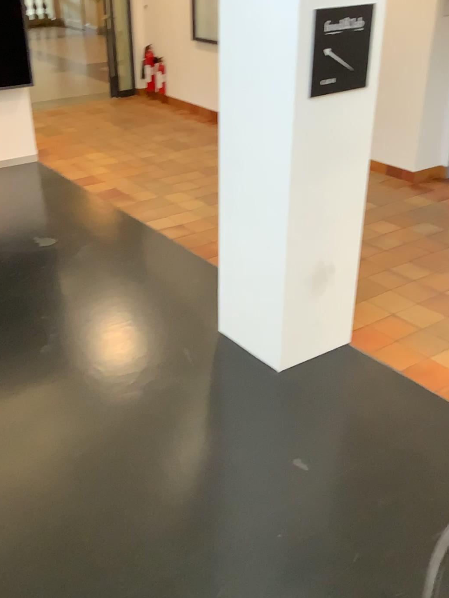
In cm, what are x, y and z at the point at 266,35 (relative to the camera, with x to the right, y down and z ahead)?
(21, -130, 343)

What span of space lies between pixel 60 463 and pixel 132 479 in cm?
38

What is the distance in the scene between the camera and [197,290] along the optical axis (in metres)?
4.98

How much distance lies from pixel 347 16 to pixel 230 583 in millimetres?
2636

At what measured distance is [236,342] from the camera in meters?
4.38

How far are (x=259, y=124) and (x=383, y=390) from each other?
164cm

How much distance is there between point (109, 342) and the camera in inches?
173

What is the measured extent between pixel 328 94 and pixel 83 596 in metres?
2.56

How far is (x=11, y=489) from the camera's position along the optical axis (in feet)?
10.6

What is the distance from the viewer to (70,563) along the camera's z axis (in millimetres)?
2853

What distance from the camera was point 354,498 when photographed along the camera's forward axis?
10.5ft

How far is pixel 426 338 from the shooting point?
4458mm

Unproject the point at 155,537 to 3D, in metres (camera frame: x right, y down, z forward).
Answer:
(-0.30, 1.03, 2.98)

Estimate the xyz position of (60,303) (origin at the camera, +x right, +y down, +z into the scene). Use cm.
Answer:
(-114, 3, 482)

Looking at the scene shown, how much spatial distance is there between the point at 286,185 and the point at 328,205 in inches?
13.3

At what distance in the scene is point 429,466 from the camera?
3388 mm

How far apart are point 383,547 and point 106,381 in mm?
1825

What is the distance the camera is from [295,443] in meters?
3.55
